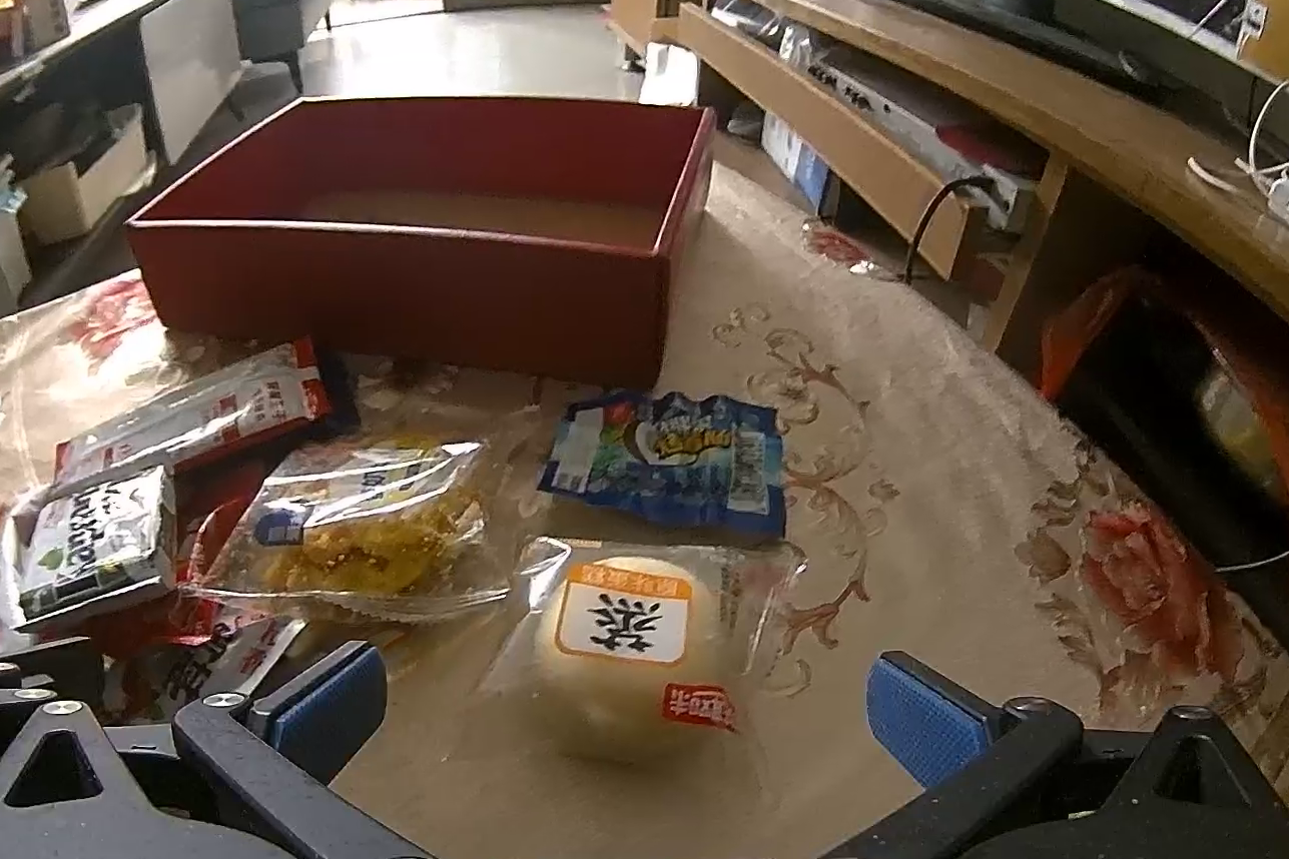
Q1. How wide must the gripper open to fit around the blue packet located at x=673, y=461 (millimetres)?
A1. ~87 mm.

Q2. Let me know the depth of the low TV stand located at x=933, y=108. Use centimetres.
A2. ~49.0 cm.

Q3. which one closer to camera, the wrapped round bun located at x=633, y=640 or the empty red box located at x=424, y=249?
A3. The wrapped round bun.

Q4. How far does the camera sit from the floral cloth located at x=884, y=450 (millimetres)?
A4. ~298 mm.

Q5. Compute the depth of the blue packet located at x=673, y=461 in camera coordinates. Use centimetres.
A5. ~26.9 cm.

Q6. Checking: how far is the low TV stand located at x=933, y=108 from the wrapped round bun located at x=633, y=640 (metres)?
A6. ~0.502 m.

